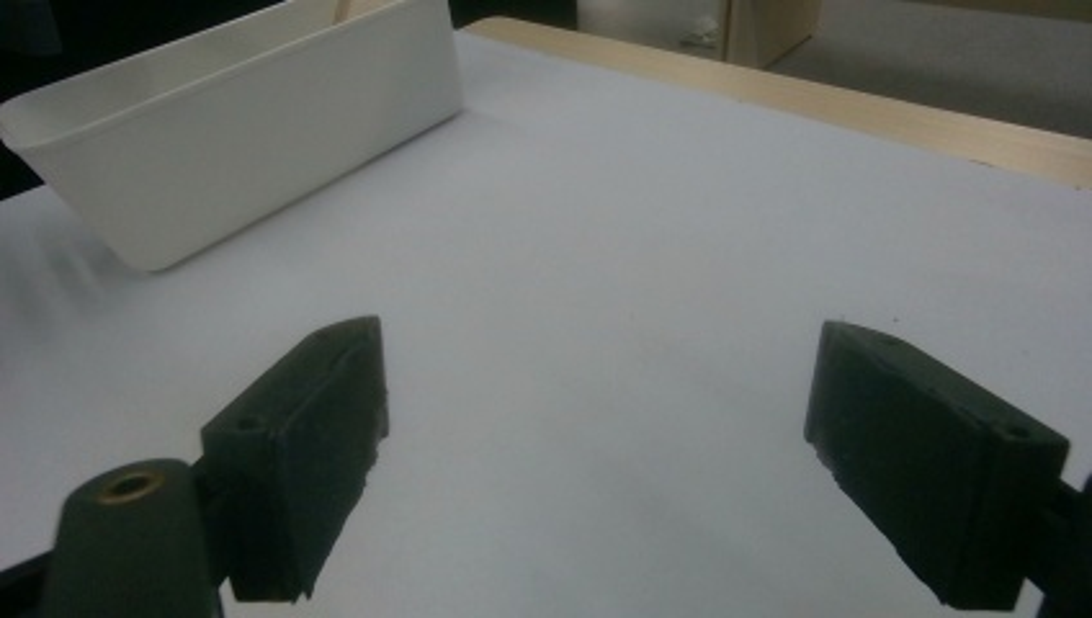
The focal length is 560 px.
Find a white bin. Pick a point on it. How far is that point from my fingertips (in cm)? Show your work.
Where the fingertips would meet: at (589, 341), depth ≈ 11.2 cm
White bin: at (184, 137), depth ≈ 31.5 cm
Forward = object depth − fingertip depth = 31.5 − 11.2 = 20.3 cm
Right of the fingertips ≈ -21.3 cm
Down from the fingertips ≈ -10.3 cm
Distance = √(forward² + right² + down²) = √(20.3² + (-21.3)² + (-10.3)²) = 31.2 cm
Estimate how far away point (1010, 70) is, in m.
1.710
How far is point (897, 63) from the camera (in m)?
1.838
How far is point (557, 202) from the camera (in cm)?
34.6
